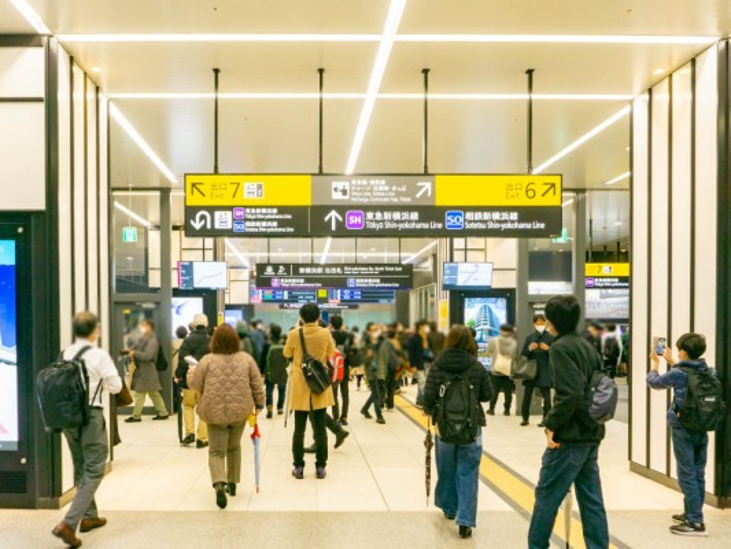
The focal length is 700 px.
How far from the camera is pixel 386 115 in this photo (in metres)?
7.63

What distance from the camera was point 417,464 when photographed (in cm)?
724

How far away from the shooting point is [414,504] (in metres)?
5.63

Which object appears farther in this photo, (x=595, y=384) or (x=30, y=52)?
(x=30, y=52)

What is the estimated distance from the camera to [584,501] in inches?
158

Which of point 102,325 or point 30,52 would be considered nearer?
point 30,52

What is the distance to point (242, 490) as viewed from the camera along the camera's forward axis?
6.05m

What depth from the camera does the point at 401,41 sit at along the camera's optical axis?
5610 mm

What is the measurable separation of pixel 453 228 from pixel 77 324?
11.0ft

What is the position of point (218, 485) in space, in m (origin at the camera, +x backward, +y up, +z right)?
(-5.44, -1.64, -1.14)

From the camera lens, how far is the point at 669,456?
6210 millimetres

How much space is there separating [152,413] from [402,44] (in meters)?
7.81

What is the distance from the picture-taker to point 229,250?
20.5m

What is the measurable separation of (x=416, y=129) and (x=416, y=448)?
3732 mm

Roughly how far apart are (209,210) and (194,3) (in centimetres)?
203

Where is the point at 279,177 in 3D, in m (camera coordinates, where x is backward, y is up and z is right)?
(-6.46, 0.89, -0.80)

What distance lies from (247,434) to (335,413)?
3.94ft

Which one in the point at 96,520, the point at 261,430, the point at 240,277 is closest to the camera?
the point at 96,520

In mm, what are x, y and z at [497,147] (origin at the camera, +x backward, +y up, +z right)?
(-9119, 1655, 1718)

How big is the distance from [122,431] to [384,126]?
5379 mm

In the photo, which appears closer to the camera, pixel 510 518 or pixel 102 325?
pixel 510 518

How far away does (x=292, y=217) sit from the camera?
645 cm

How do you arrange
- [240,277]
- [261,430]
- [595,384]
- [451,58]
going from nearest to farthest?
[595,384]
[451,58]
[261,430]
[240,277]
